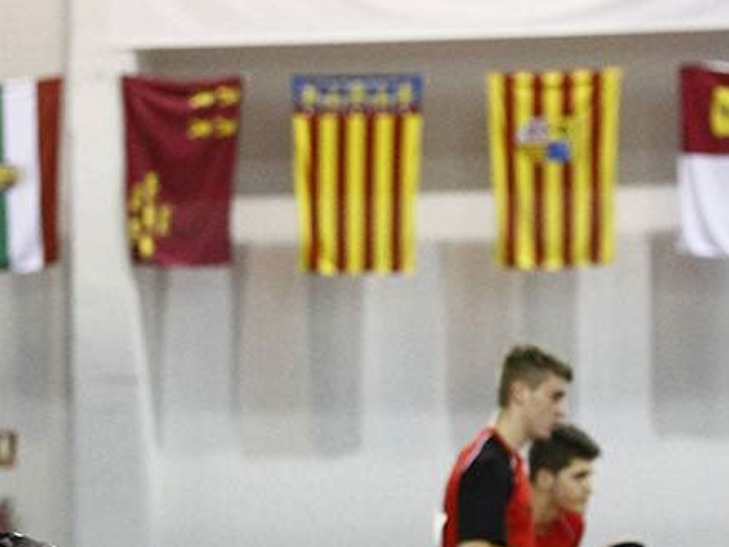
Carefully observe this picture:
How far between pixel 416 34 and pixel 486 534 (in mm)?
7562

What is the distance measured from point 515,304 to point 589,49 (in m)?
1.65

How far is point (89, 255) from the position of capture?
14.9 metres

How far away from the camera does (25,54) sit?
15.4 m

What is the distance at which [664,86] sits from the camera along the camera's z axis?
48.6ft

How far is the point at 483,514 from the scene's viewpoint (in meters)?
7.25

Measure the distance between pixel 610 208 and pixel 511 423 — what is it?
6926 millimetres

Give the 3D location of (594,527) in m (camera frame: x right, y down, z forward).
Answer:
(1.43, 1.58, 14.89)

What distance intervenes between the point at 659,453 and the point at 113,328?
347 centimetres

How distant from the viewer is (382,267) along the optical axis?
14.5 m

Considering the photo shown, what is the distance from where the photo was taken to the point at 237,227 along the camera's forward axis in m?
15.3

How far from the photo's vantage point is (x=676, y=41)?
48.4 ft

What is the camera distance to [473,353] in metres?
15.1

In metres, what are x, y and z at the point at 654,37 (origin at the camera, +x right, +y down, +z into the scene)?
(1.79, -1.45, 14.77)

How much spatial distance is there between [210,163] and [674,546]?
3.71 m

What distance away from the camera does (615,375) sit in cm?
1490

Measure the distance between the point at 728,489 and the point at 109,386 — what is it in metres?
3.87

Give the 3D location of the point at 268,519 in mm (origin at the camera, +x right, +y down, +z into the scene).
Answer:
(-605, 1555, 15243)
